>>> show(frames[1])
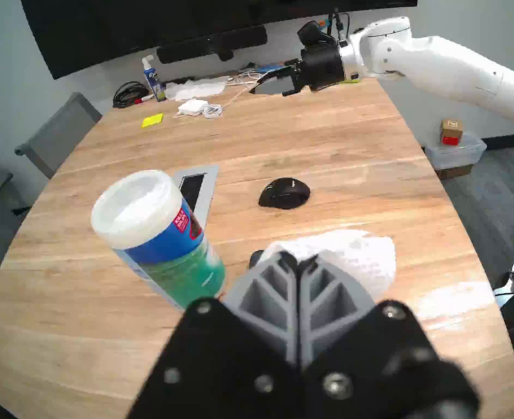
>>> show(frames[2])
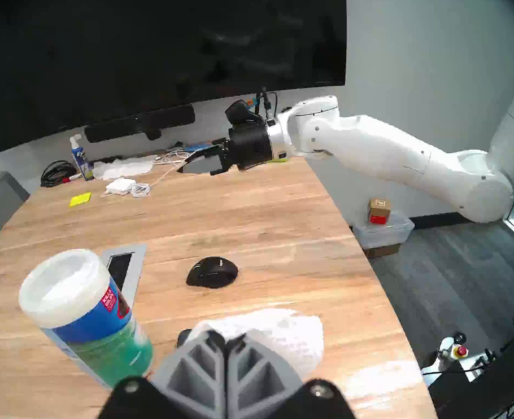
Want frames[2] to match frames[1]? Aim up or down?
down
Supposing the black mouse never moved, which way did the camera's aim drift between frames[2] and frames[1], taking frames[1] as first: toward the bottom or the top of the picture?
the top
